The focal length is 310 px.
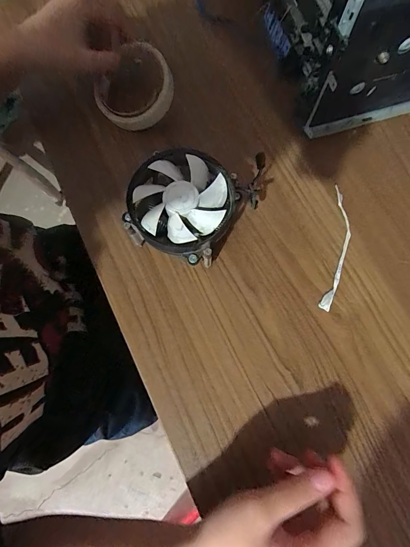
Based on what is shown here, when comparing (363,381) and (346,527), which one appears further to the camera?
(363,381)

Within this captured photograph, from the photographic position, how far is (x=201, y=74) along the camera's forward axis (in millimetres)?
392

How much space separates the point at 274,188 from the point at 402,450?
28.6 centimetres

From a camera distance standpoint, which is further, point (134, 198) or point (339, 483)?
point (134, 198)

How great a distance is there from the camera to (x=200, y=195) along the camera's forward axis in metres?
0.273

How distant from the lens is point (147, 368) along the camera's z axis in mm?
303

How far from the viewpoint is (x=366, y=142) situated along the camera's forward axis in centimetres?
35.8

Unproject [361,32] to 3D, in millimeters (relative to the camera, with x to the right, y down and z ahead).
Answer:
(121, -187, 240)

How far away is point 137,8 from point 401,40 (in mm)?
331

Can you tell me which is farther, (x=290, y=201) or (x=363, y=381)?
(x=290, y=201)

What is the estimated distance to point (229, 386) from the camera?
298mm

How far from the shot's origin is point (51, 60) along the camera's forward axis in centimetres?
33.1

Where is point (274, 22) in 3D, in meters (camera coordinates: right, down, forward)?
(0.084, -0.305, 0.374)

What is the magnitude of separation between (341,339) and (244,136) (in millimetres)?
253

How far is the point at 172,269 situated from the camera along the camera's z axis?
1.071 ft

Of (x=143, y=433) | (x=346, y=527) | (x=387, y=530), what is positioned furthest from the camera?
(x=143, y=433)

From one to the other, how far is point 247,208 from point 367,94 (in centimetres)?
16.5

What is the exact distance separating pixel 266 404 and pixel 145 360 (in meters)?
0.124

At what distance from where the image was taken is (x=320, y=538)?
7.98 inches

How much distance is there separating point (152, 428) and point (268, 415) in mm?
836

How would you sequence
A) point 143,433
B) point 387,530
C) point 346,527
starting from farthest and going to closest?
point 143,433 > point 387,530 > point 346,527

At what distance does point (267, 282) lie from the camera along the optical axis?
1.059 feet

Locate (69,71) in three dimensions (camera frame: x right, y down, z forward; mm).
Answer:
(-146, -217, 333)
